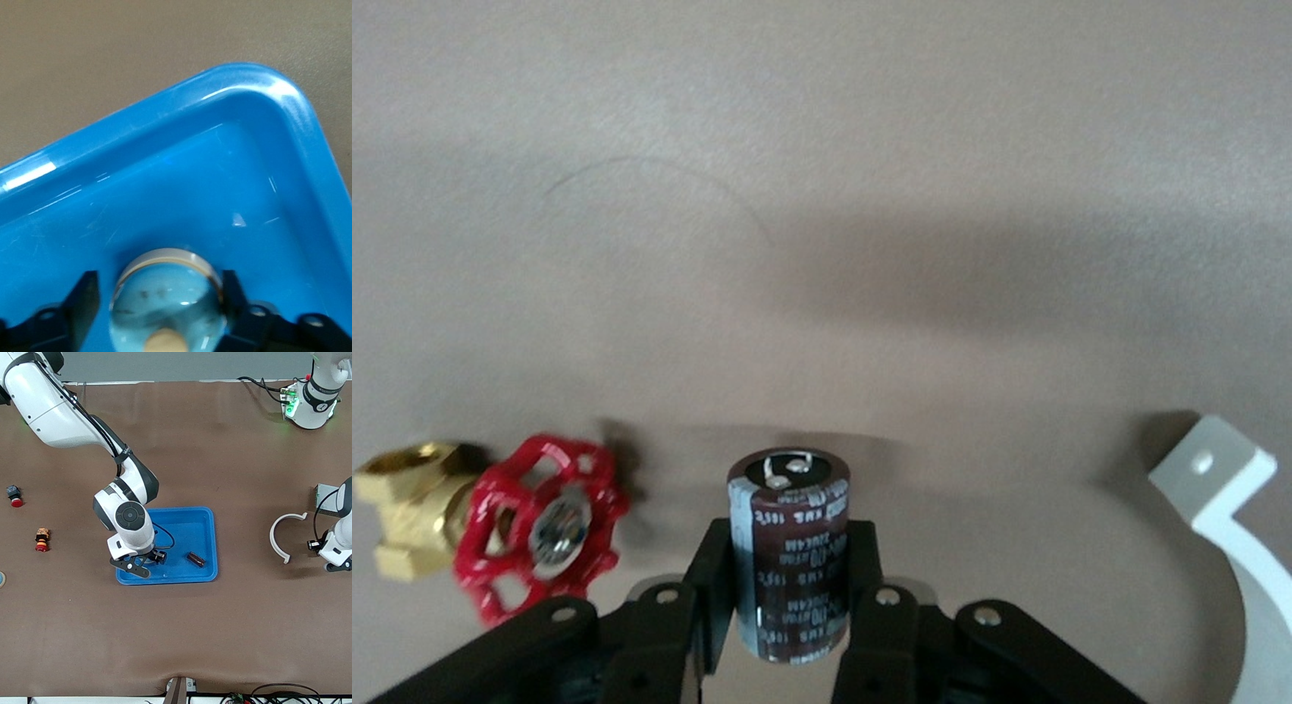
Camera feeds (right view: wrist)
Of the red handwheel at <536, 525> and the spot at pixel <358, 287>, the one sitting further away is the spot at pixel <358, 287>.
The vector from the red handwheel at <536, 525> to the dark brown capacitor at <789, 558> has a length of 0.066 metres.
Looking through the camera, the spot at pixel <994, 46> is about 0.141 metres away.
